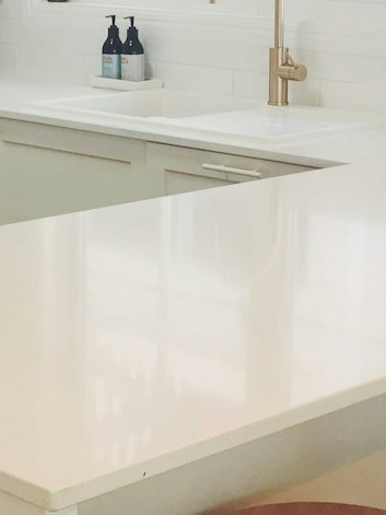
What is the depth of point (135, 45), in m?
4.160
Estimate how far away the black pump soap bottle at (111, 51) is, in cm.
418.8
